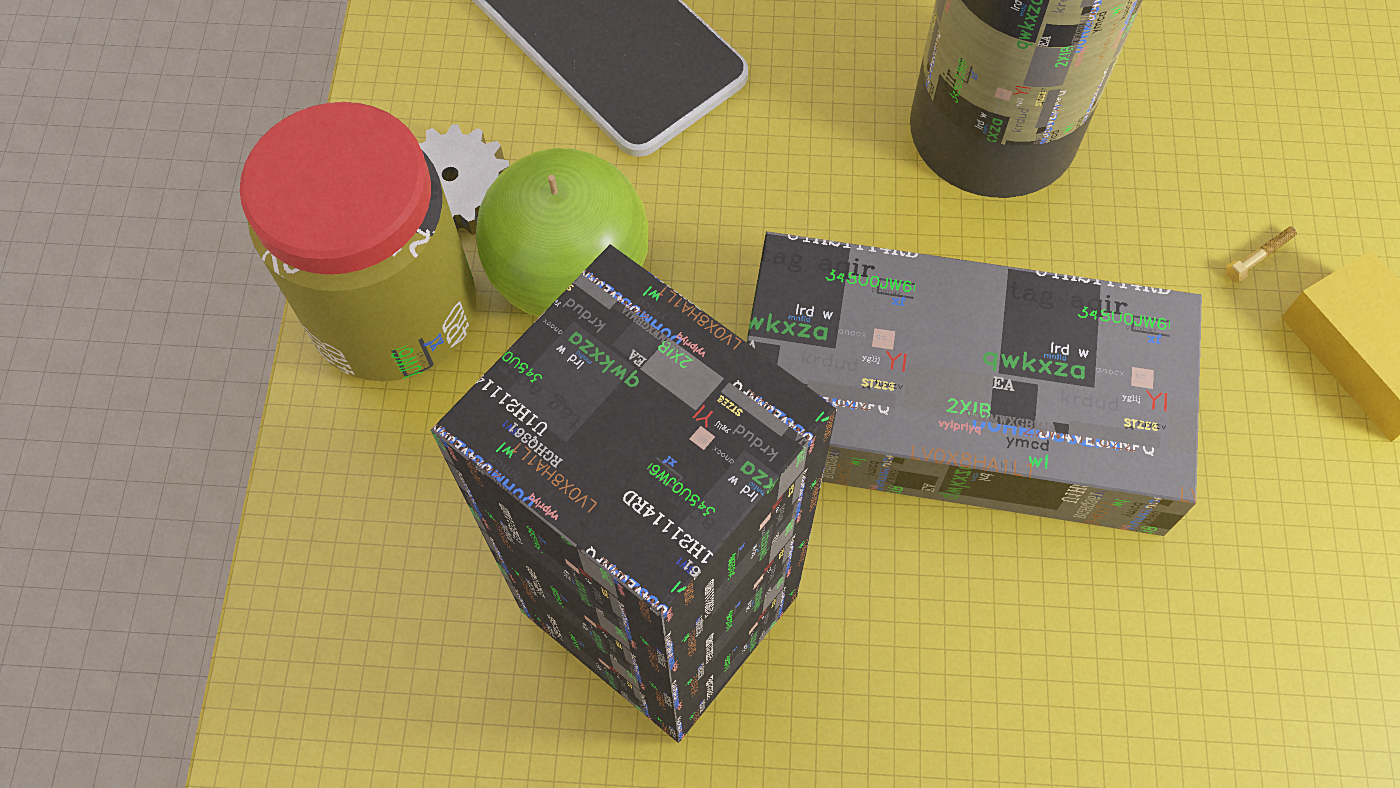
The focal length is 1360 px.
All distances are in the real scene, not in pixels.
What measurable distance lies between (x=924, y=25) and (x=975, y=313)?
17.6 cm

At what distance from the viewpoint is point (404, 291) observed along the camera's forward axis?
498mm

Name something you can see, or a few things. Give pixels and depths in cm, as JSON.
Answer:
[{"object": "jar", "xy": [359, 239], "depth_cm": 46.8}]

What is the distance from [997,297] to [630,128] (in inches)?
7.15

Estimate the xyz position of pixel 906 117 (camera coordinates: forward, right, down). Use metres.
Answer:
(0.611, 0.093, -0.124)

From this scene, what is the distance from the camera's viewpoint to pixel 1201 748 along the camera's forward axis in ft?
1.633

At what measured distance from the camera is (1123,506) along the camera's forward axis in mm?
509

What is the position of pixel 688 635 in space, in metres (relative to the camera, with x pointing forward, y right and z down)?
(0.378, -0.003, 0.067)

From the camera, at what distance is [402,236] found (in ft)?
1.566

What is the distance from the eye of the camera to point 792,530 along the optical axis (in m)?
0.415

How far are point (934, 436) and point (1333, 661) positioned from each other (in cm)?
17.3

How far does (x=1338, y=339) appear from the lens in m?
0.543

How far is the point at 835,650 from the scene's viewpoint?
0.513 m

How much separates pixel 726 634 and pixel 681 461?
0.106 meters

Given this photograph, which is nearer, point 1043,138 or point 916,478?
point 916,478

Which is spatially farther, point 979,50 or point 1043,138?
point 1043,138

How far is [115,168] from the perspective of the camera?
139.6cm

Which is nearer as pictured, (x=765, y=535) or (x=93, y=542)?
(x=765, y=535)
